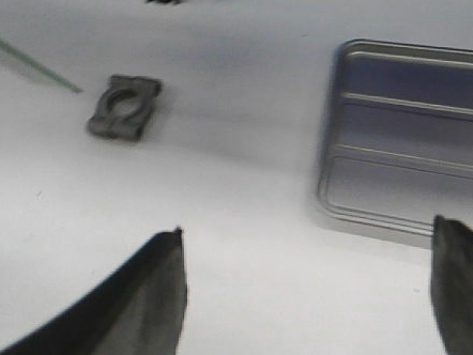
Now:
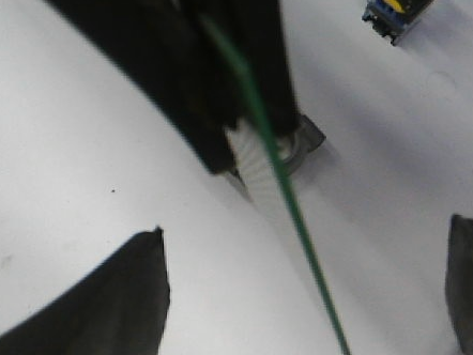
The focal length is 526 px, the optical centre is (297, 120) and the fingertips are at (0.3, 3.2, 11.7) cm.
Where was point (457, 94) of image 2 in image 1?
[237, 6]
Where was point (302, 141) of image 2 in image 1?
[143, 93]
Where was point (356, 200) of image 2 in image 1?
[205, 104]
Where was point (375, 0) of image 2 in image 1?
out of view
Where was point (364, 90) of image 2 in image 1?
[170, 40]
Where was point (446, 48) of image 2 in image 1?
out of view
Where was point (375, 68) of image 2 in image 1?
[171, 25]
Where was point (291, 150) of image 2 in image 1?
[136, 103]
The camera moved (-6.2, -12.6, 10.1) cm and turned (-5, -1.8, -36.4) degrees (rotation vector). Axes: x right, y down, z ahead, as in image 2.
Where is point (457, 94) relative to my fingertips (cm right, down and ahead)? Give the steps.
Match in image 1: (237, 6)
Lens distortion: small
Corrected for the turn = (237, 6) rotated by (5, 1.8, 36.4) degrees = (347, -49)
Shift in y = -49 - 94 = -143 px
Pixels from centre = -49 - 120 = -169 px
Depth = (focal length * move down - pixels from centre * move ahead) / shift = (526 * (-12.6) - (-169) * 10.1) / (-143) = (-6627.6 - (-1706.9)) / (-143) = -4920.7 / (-143) = 34.4 cm
Right of the camera = (x - centre x) * depth / focal length = (457 - 297) * 34.4 / 526 = 10.5 cm
Down from the camera = (y - centre y) * depth / focal length = (94 - 120) * 34.4 / 526 = -1.7 cm
From the fingertips = (right, down, depth) - fingertips = (10.5, -1.7, 34.4) - (0.3, 3.2, 11.7) = (10.2, -4.9, 22.7) cm
Would closing now pinch that exact spot? no
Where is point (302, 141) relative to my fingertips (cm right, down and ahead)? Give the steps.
Match in image 1: (143, 93)
Lens distortion: small
Corrected for the turn = (143, 93) rotated by (5, 1.8, 36.4) degrees = (218, -32)
Shift in y = -32 - 141 = -173 px
Pixels from centre = -32 - 120 = -152 px
Depth = (focal length * move down - pixels from centre * move ahead) / shift = (526 * (-12.6) - (-152) * 10.1) / (-173) = (-6627.6 - (-1535.2)) / (-173) = -5092.4 / (-173) = 29.4 cm
Right of the camera = (x - centre x) * depth / focal length = (302 - 297) * 29.4 / 526 = 0.3 cm
Down from the camera = (y - centre y) * depth / focal length = (141 - 120) * 29.4 / 526 = 1.2 cm
From the fingertips = (right, down, depth) - fingertips = (0.3, 1.2, 29.4) - (0.3, 3.2, 11.7) = (0.0, -2.0, 17.7) cm
Would closing now pinch that exact spot? no
